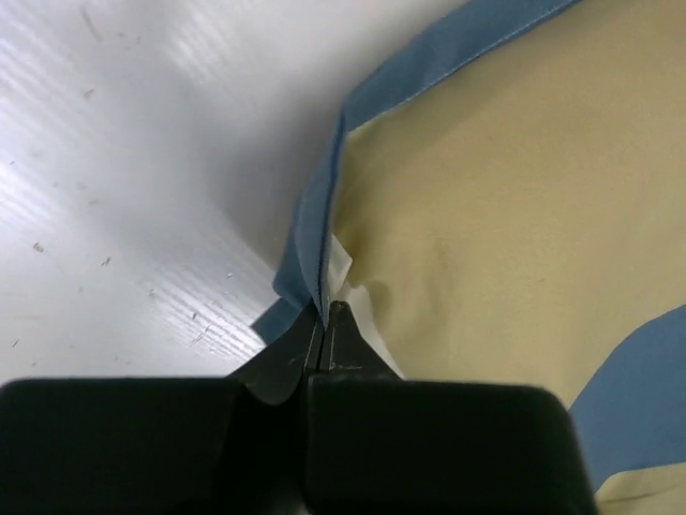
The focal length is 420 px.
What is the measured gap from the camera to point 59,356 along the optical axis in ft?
0.658

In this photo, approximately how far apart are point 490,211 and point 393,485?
0.223 metres

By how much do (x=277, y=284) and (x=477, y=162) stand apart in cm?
12.3

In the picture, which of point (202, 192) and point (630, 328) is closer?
point (202, 192)

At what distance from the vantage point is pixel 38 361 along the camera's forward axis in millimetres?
197

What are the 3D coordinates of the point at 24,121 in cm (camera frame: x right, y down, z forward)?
(-11.7, -5.1, 15.3)

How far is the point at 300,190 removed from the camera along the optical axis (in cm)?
20.8

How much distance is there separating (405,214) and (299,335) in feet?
0.436

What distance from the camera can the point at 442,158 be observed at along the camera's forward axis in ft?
0.702

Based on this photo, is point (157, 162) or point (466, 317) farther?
point (466, 317)

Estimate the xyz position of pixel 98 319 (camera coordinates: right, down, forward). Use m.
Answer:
(-0.116, 0.028, 0.199)

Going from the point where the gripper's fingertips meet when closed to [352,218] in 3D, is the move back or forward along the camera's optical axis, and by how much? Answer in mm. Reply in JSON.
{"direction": "forward", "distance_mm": 71}

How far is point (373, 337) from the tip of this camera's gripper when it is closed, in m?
0.117

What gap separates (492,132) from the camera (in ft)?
0.696

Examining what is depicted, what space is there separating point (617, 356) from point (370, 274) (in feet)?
0.682

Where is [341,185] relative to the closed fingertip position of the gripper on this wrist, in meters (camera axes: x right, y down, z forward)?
(0.006, -0.055, 0.062)

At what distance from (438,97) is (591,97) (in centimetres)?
8.0

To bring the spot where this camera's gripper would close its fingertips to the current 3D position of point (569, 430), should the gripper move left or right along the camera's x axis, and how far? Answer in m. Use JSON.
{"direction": "right", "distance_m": 0.024}

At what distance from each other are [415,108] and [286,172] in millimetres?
69

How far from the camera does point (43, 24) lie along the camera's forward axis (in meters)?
0.143

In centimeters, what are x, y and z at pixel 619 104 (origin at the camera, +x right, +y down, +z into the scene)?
(14.3, -8.1, 21.6)

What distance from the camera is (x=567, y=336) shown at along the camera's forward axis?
289 millimetres

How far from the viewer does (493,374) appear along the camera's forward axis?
29.6cm

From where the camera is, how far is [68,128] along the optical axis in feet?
0.522

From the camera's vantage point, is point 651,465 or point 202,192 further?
point 651,465
